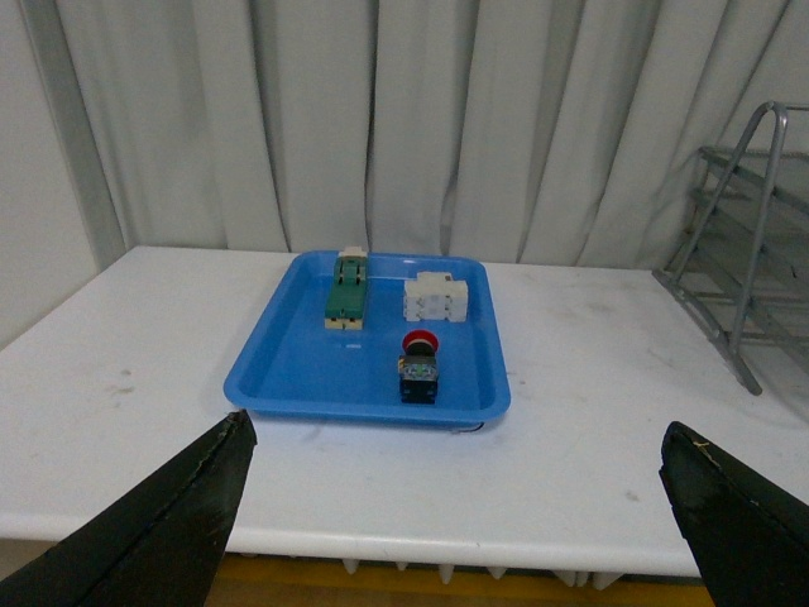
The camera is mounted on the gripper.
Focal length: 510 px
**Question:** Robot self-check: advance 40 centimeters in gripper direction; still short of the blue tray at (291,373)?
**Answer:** no

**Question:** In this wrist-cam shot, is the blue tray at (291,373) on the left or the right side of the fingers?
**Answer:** left

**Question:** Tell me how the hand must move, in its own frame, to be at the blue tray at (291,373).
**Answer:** 12.4 centimeters left, 24.6 centimeters down and 34.0 centimeters forward

